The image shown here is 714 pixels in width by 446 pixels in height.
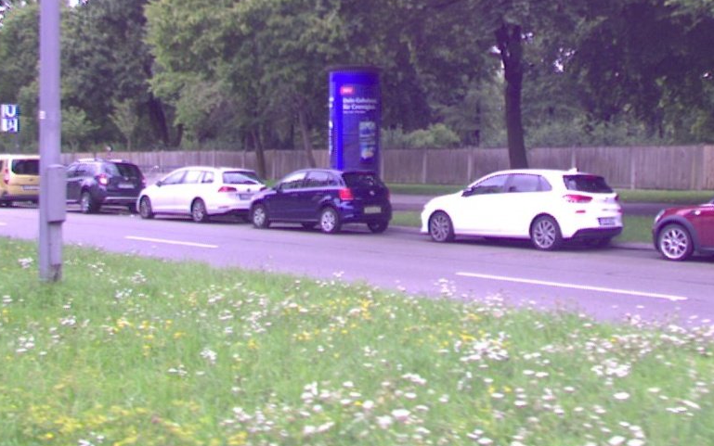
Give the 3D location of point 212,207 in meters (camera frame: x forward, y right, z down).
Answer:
(24.49, -3.65, -0.42)

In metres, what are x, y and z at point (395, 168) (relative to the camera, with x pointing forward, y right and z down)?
(48.97, 2.05, -2.83)

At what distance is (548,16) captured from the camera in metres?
17.3

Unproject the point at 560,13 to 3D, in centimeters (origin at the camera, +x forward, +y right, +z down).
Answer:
(1752, 395, -397)

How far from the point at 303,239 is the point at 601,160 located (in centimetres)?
2305

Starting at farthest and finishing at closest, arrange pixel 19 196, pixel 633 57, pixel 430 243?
pixel 19 196, pixel 633 57, pixel 430 243

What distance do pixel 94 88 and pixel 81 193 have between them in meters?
46.1

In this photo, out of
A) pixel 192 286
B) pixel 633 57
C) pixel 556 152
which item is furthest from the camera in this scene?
pixel 556 152

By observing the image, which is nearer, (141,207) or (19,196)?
(141,207)

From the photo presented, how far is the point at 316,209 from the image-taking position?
20985 millimetres

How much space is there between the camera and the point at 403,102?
55712mm

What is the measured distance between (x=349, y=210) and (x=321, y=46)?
32.6 feet

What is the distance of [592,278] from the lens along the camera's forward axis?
39.7 ft

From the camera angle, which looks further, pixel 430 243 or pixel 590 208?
pixel 430 243

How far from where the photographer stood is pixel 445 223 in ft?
60.4

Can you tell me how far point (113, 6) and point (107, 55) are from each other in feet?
11.9

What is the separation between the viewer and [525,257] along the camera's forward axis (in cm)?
1563

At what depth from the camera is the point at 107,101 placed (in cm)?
7418

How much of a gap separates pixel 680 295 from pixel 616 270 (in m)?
3.00

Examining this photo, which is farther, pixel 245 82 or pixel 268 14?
pixel 245 82

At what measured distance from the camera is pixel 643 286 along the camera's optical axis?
1116cm

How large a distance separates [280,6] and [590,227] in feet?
53.2

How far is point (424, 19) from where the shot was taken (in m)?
22.0
